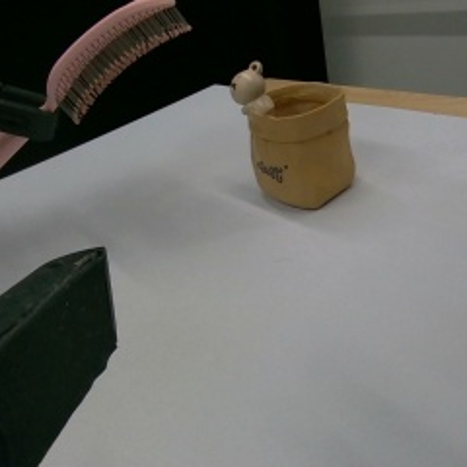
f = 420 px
From where this photo was taken, how far away is the pot?
about 29.7 cm

In three-dimensional space, how far apart are the pot near (x=302, y=146) and the hairbrush near (x=115, y=49)?
about 15.3 cm

Judging by the image, how wide do you think the pot is?
about 7.4 cm

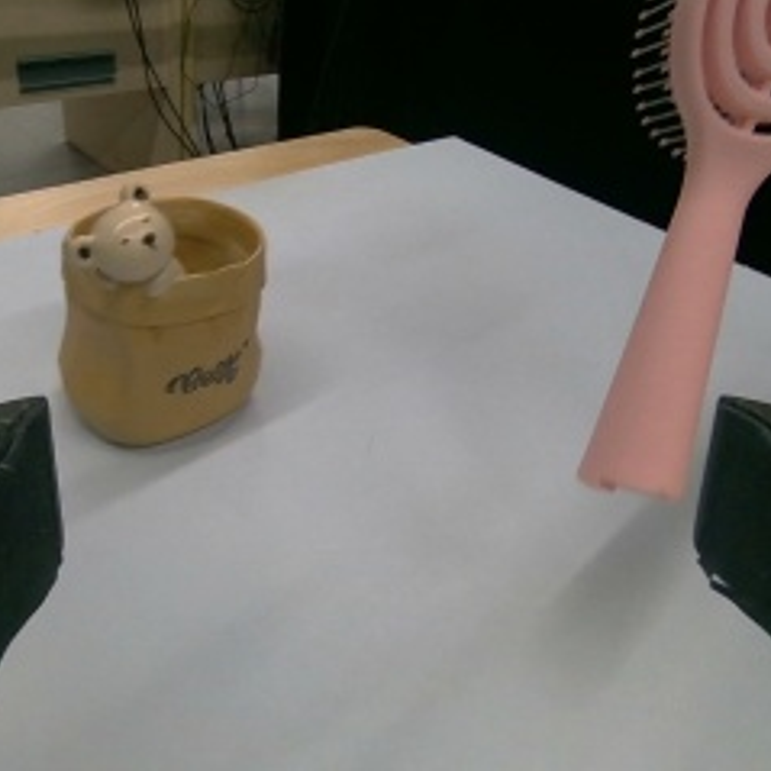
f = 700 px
From where this photo was taken, how far away is the cup?
about 25.8 cm

In three-dimensional space, how far apart are the cup near (x=169, y=337) and the brush handle near (x=662, y=366)?
about 16.4 cm

Judging by the image, how wide do you think the cup is?
about 7.3 cm

